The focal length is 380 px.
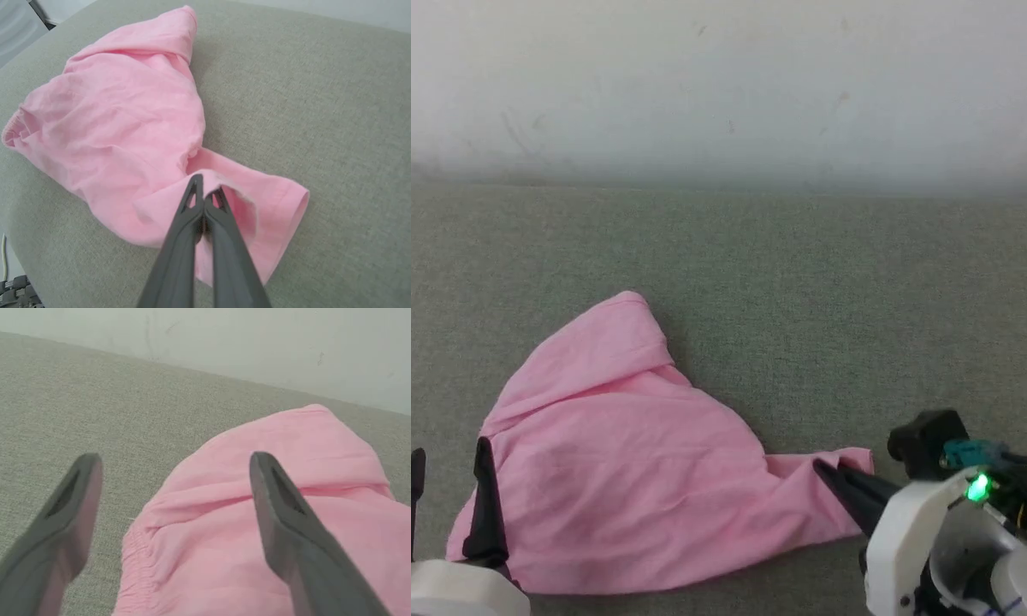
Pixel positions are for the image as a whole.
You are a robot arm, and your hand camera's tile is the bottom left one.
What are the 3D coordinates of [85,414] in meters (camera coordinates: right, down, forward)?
(-0.101, -0.040, 0.314)

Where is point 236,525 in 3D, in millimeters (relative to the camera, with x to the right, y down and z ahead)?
(16, 32, 195)

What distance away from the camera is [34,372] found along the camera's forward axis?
0.36 meters

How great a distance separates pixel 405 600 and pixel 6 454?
10.11 inches

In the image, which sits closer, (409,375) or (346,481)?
(346,481)

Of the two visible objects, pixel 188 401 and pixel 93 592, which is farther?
pixel 188 401

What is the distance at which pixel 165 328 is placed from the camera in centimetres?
56.5

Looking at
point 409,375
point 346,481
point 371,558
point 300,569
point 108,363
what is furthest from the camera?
point 409,375

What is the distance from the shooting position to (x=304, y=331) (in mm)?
540

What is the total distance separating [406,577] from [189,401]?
0.23 meters

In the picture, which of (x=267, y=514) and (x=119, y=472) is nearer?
(x=267, y=514)

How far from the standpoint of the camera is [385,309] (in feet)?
1.67

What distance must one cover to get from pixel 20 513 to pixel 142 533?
7.8 cm

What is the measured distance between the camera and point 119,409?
1.071 feet

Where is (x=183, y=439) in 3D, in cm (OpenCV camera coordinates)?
(-1.7, -1.8, 30.6)

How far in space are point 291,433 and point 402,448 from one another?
6.12 inches

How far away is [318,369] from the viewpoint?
0.57 m

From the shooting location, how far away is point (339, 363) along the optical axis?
1.844ft

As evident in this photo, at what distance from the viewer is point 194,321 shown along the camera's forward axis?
0.55m

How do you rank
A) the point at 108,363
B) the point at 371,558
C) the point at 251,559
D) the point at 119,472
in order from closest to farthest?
the point at 251,559 → the point at 371,558 → the point at 119,472 → the point at 108,363

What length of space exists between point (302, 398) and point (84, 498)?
0.36m

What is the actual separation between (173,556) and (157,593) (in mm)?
19

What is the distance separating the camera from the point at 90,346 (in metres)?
0.60
